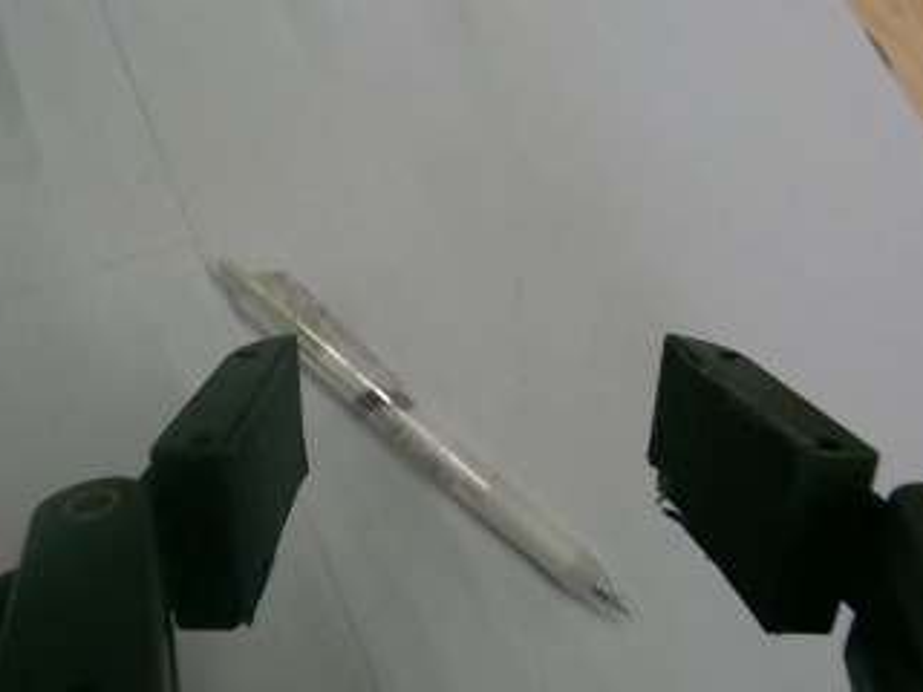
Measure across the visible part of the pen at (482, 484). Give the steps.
True size ≈ 15.3 cm
Endpoints: (222, 257), (626, 610)
Apparent size = √((626 − 222)² + (610 − 257)²) = 536 px
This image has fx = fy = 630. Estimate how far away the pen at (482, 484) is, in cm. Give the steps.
Depth = focal length × true size ÷ apparent size = 630 × 15.3 ÷ 536 = 18.0 cm
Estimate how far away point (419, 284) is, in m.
0.192
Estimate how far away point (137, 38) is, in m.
0.190
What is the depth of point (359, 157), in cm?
19.8
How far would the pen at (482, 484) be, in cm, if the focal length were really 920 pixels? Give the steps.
Depth = focal length × true size ÷ apparent size = 920 × 15.3 ÷ 536 = 26.3 cm
